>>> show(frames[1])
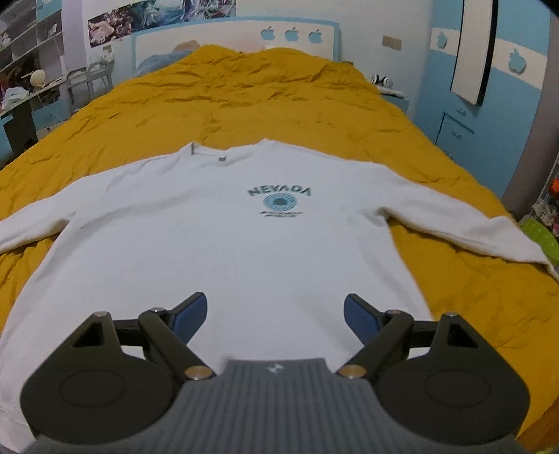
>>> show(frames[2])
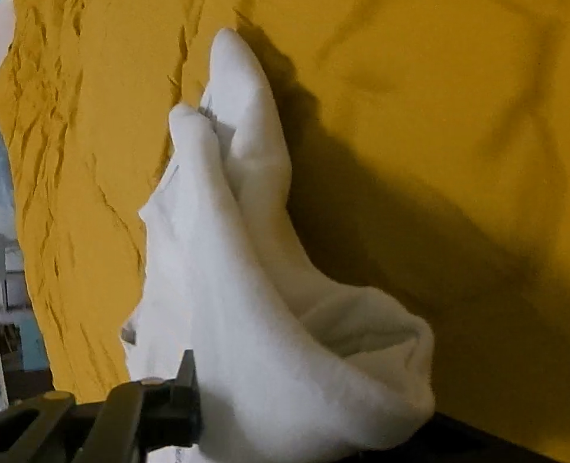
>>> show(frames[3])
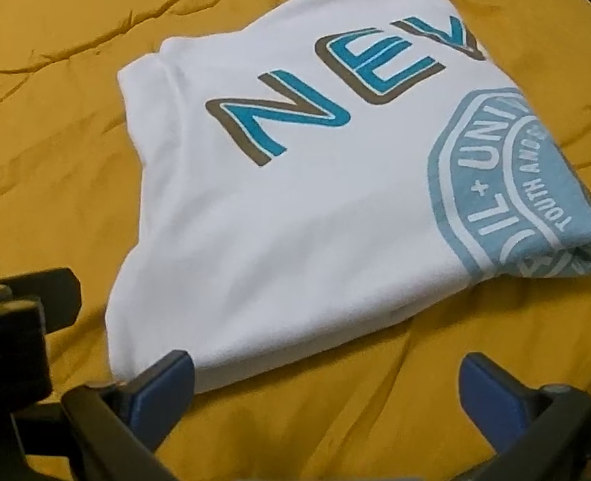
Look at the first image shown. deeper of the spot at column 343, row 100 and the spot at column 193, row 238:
the spot at column 343, row 100
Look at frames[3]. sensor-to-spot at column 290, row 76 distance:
34.9 cm
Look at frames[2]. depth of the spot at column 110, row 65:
49.4 cm
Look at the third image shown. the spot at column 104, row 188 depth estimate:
34.8 cm
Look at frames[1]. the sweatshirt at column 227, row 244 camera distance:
31.5 cm
